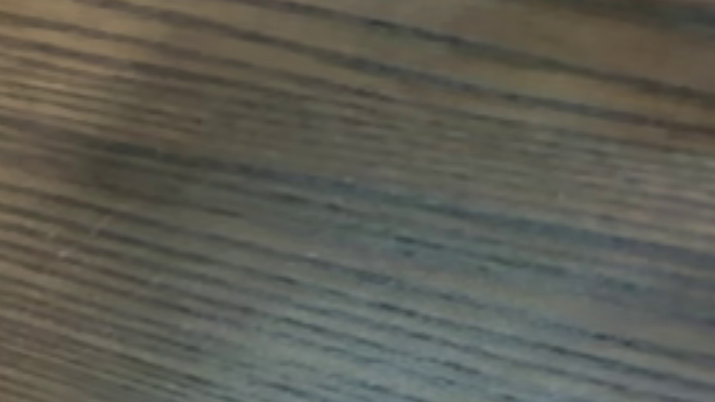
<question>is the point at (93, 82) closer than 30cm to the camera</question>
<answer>yes</answer>
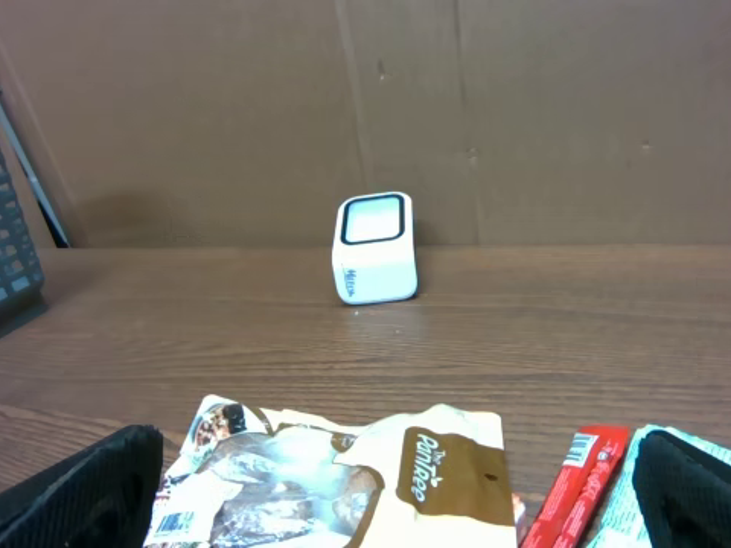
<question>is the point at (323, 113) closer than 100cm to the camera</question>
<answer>yes</answer>
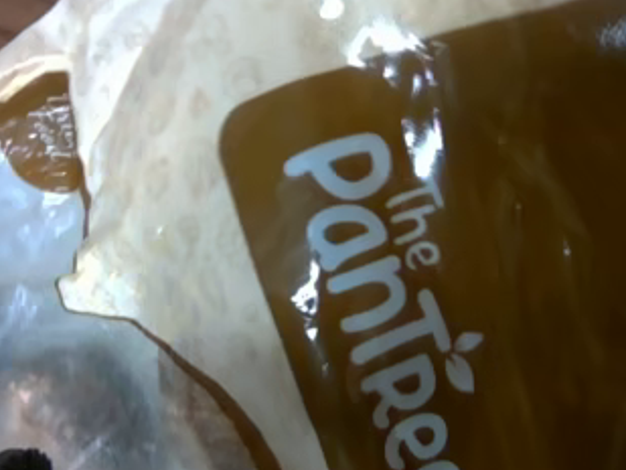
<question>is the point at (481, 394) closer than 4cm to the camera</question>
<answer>no</answer>
